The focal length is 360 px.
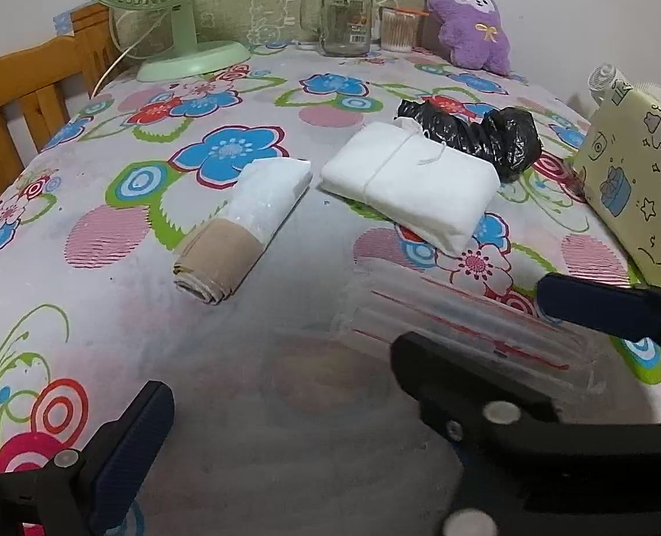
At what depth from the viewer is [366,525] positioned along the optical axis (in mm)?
86

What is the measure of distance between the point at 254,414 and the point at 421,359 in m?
0.060

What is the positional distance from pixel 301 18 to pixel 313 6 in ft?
0.106

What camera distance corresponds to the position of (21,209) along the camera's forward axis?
19.2cm

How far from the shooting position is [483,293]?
153 mm

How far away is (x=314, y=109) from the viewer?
0.960 feet

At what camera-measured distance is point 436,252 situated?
0.563 ft

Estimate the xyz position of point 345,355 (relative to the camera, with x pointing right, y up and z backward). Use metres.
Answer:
(0.006, -0.032, -0.129)

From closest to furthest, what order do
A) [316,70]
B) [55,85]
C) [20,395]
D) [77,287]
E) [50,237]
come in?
[20,395], [77,287], [50,237], [316,70], [55,85]

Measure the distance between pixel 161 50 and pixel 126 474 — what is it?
0.664m

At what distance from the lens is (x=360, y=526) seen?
8.6 centimetres

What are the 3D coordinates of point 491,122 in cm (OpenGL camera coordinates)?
(11.4, 10.2, -21.6)

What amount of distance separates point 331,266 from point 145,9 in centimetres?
41.0

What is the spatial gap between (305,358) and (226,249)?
0.057 m

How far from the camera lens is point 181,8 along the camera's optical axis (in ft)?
1.206

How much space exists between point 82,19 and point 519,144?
0.651 meters

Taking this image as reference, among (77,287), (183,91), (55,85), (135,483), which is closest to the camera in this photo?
(135,483)

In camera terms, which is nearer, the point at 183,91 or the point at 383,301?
the point at 383,301

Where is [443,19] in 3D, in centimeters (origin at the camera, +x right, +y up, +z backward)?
(19.9, 42.3, -47.5)

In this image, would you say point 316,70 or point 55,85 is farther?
point 55,85

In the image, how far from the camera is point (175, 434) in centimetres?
10.3

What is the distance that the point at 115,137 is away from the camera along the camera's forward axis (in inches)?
10.35

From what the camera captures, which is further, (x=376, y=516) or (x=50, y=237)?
(x=50, y=237)
